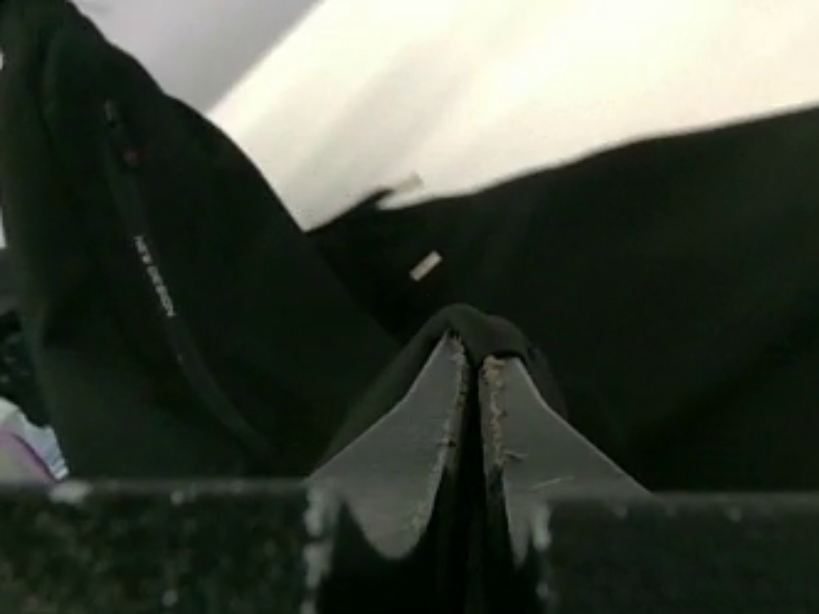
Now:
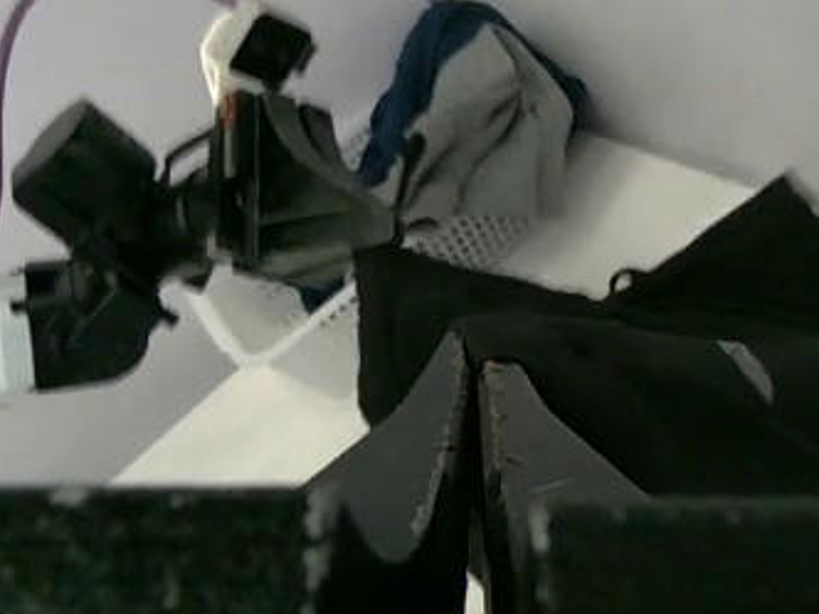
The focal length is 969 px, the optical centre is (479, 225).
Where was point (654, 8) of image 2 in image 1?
out of view
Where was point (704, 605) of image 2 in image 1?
on the gripper
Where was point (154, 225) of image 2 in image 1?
out of view
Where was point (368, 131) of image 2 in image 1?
out of view
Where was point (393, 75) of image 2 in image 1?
out of view
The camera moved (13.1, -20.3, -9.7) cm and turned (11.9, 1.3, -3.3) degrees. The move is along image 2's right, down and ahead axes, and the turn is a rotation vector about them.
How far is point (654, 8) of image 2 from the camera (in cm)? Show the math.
Match in image 1: out of view, so can't triangulate
Depth by eye ≈ 74.9 cm
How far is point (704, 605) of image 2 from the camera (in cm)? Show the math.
Match in image 1: it moves with the camera, so can't triangulate
Depth by eye ≈ 3.6 cm
